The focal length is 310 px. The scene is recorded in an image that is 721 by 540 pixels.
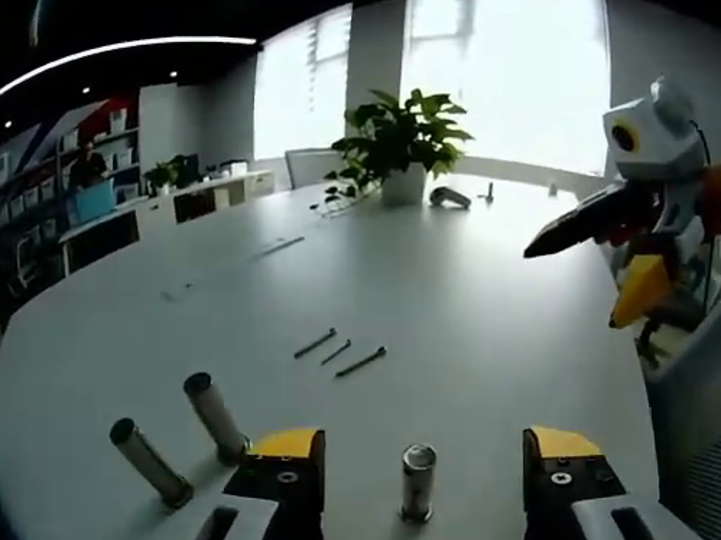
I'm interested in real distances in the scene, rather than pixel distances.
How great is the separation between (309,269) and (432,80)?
252.6cm

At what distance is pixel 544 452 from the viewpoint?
7.1 centimetres

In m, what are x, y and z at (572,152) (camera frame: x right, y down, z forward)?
(1.523, -0.939, 1.769)

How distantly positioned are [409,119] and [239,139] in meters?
4.12

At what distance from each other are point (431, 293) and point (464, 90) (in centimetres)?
244.1

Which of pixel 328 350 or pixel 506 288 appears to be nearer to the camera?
pixel 328 350

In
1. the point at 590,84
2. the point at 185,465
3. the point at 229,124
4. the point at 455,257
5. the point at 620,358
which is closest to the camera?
the point at 185,465

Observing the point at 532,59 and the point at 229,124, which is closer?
the point at 532,59

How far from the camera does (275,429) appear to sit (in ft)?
0.62

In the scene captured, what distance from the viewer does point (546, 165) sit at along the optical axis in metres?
1.93

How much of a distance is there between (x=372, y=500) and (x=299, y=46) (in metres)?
4.17

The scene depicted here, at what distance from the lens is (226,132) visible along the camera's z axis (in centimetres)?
423.1

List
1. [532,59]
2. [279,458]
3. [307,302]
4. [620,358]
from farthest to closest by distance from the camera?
[532,59]
[307,302]
[620,358]
[279,458]

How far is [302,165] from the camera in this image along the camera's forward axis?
167.6cm

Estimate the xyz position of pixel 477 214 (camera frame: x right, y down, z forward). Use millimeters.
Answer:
(311, -156, 779)

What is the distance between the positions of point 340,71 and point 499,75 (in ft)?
5.54

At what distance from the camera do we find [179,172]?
117.83 inches

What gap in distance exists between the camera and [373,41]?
2384 mm

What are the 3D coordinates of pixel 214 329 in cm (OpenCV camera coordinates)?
(-16.7, 6.2, 31.3)

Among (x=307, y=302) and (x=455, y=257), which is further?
(x=455, y=257)

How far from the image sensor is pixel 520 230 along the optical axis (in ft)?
2.08

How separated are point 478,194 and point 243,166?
325.6 cm

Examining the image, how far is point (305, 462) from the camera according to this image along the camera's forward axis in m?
0.08
